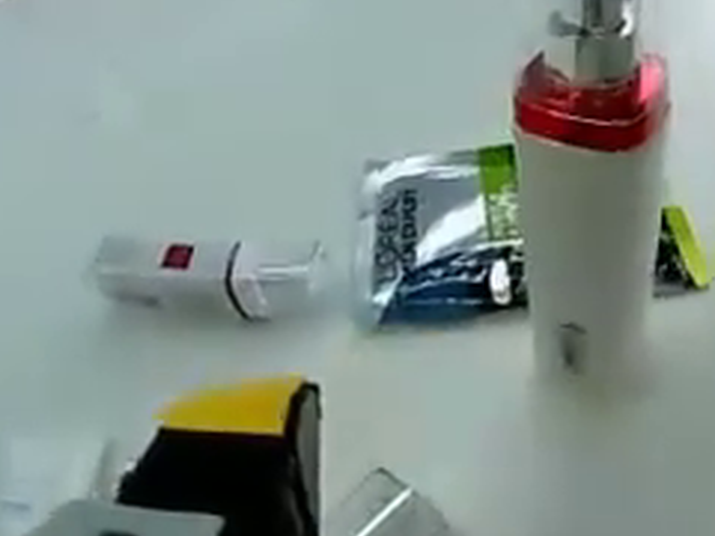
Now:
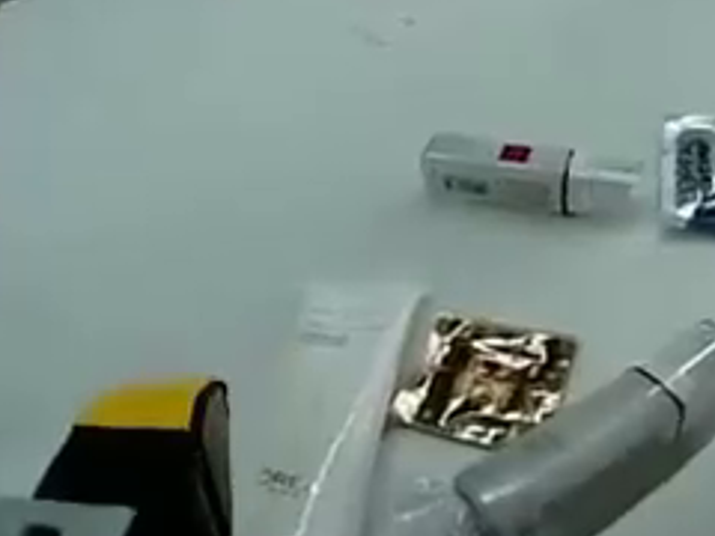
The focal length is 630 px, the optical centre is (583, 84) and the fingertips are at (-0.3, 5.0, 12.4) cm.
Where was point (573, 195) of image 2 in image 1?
[246, 299]
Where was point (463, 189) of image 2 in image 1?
[139, 303]
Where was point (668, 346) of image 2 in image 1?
[342, 507]
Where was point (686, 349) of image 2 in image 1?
[359, 513]
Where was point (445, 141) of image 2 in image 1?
[112, 249]
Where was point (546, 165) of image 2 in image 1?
[207, 269]
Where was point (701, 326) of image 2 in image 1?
[377, 476]
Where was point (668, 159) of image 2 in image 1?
[367, 225]
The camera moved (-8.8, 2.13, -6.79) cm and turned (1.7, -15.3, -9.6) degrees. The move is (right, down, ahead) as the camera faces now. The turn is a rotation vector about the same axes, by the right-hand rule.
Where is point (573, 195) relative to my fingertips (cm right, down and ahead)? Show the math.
Match in image 1: (246, 299)
Lens distortion: too large to triangulate
Estimated depth ~ 32.9 cm
Right of the camera = (x - centre x) * depth / focal length = (573 - 583) * 32.9 / 630 = -0.5 cm
Down from the camera = (y - centre y) * depth / focal length = (195 - 84) * 32.9 / 630 = 5.8 cm
Offset = (right, down, depth) - fingertips = (-0.5, 5.8, 32.9) - (-0.3, 5.0, 12.4) = (-0.2, 0.8, 20.5) cm
Is that point where the fingertips would close? no
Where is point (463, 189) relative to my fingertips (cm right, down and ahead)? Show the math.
Match in image 1: (139, 303)
Lens distortion: too large to triangulate
Estimated depth ~ 33.9 cm
Right of the camera ~ -6.6 cm
Down from the camera ~ 5.7 cm
Offset = (right, down, depth) - fingertips = (-6.6, 5.7, 33.9) - (-0.3, 5.0, 12.4) = (-6.3, 0.7, 21.5) cm
Is that point where the fingertips would close? no
